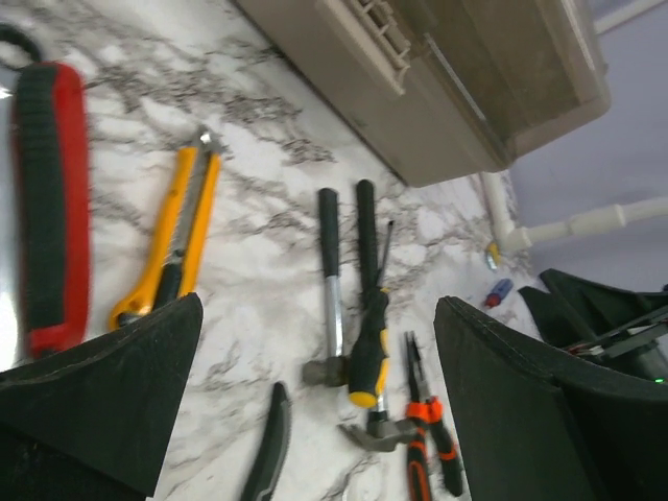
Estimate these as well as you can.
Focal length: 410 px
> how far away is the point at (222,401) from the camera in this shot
Roughly 247 millimeters from the viewpoint.
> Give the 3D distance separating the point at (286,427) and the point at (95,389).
The distance is about 204 millimeters.
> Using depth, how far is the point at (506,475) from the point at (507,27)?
Around 335 millimeters.
